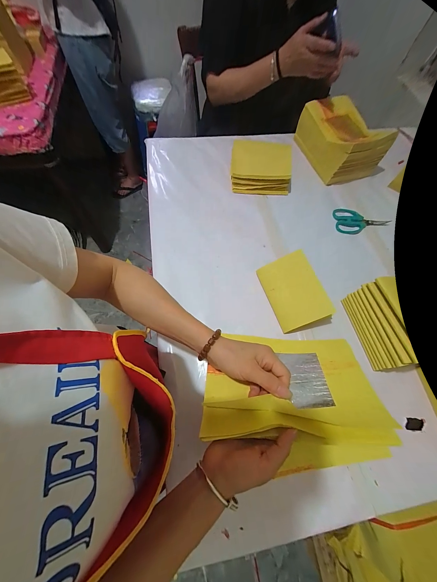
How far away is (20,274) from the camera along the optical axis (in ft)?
0.573

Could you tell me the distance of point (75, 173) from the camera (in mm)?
1658

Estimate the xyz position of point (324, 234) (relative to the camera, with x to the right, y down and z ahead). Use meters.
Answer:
(0.293, -0.157, 0.600)

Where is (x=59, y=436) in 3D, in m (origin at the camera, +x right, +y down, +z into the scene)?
(-0.107, 0.098, 0.146)

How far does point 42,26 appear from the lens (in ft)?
3.479

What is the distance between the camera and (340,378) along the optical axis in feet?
1.010

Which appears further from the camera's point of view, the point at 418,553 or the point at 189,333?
the point at 418,553

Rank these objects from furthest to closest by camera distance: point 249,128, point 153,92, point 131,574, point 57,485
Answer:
1. point 153,92
2. point 249,128
3. point 131,574
4. point 57,485

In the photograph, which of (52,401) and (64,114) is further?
(64,114)

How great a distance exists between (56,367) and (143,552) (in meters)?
0.212

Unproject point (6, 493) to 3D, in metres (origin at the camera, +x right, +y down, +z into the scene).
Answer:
(-0.116, 0.112, 0.119)

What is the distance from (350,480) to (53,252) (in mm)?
554

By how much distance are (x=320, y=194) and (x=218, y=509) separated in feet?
2.404

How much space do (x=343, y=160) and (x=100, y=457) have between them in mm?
770

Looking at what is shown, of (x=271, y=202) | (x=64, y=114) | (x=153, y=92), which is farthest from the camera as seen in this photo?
(x=153, y=92)

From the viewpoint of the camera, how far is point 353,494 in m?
0.355

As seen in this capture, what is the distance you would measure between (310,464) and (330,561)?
3.547ft

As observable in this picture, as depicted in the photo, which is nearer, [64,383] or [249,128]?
[64,383]

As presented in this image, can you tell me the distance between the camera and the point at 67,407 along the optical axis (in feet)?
0.504

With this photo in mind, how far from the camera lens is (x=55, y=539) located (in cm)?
12.1

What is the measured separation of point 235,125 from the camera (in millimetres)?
846

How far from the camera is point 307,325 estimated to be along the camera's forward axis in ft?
1.525

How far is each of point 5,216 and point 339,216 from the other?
697mm
